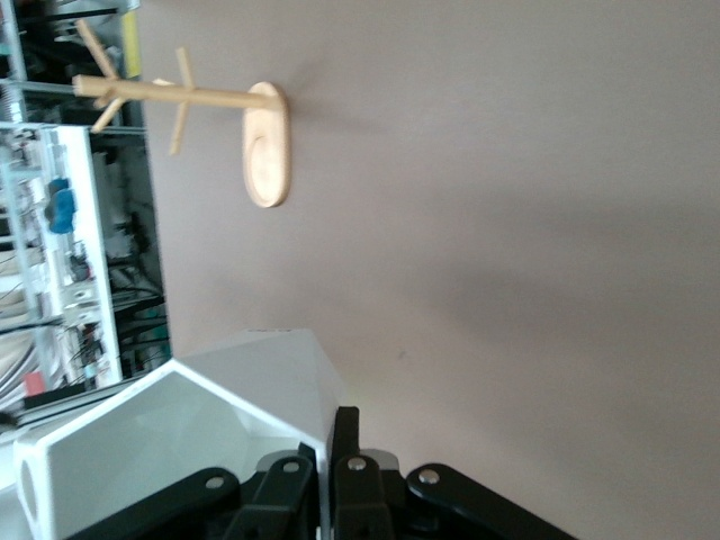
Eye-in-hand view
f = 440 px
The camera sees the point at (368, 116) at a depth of 59 cm.
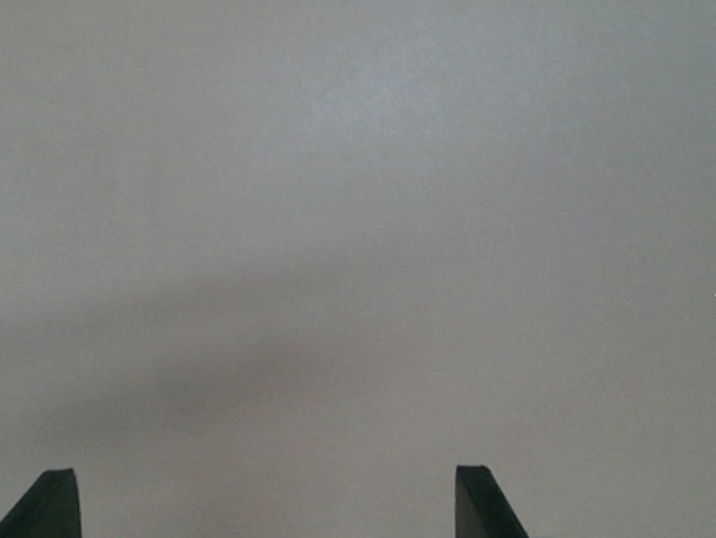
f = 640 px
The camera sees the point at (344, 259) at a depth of 64 cm.
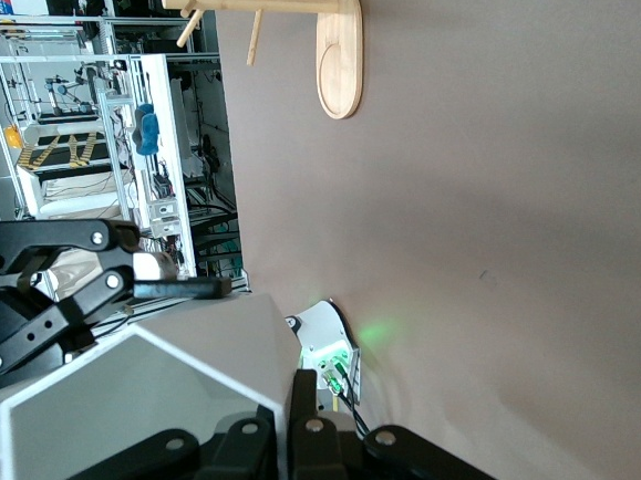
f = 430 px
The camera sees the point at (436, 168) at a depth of 60 cm.
